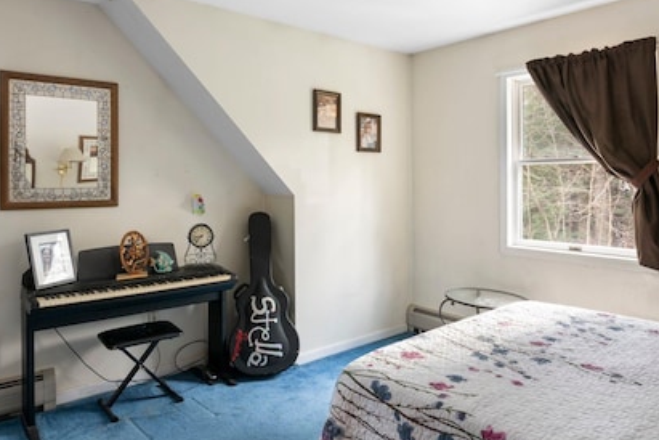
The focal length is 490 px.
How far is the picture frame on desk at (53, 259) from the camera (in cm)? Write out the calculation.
Opposite edges: (46, 231), (55, 286)
Actual size ≈ 30.9 cm
Apparent size = √((55 − 46)² + (286 − 231)²) = 56 px
Distance = focal length × actual size / apparent size = 490 × 30.9 / 56 = 270.4 cm
